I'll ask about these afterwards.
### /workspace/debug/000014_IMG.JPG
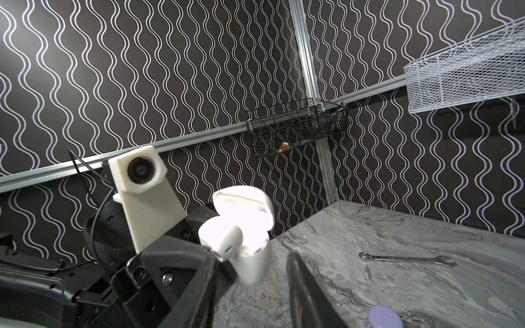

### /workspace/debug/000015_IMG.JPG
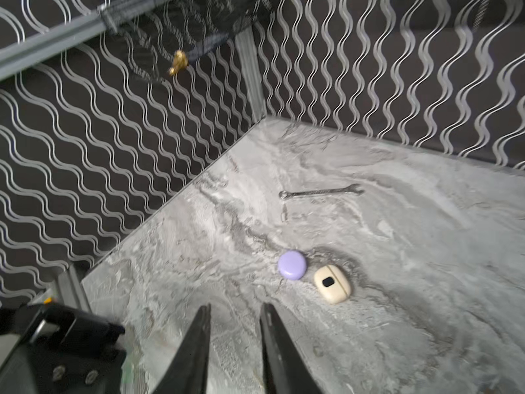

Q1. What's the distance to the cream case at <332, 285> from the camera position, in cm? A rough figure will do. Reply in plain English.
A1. Approximately 37 centimetres.

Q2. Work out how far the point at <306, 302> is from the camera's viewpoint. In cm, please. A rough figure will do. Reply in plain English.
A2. The camera is 38 centimetres from the point at <306, 302>.

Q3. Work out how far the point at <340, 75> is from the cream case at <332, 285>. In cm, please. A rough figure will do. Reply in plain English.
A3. approx 49 centimetres

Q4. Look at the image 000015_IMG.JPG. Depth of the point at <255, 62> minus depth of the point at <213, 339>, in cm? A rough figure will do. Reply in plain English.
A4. by 35 centimetres

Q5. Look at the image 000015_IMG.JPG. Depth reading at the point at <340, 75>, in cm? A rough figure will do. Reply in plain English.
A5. The depth is 59 centimetres.

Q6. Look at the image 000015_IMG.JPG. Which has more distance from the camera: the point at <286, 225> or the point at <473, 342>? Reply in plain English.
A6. The point at <286, 225>, I'd say.

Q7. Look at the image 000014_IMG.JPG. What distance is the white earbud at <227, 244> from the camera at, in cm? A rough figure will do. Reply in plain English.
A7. 10 centimetres or so.

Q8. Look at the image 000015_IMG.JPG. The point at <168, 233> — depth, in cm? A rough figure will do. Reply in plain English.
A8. 52 centimetres.

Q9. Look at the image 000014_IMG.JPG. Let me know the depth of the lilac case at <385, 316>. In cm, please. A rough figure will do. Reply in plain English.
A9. It's 31 centimetres away.

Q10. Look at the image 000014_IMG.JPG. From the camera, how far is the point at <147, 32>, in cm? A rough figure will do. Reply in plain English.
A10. Somewhere near 52 centimetres.

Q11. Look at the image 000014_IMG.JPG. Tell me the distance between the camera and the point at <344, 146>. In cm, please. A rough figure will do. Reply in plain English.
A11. 78 centimetres, roughly.

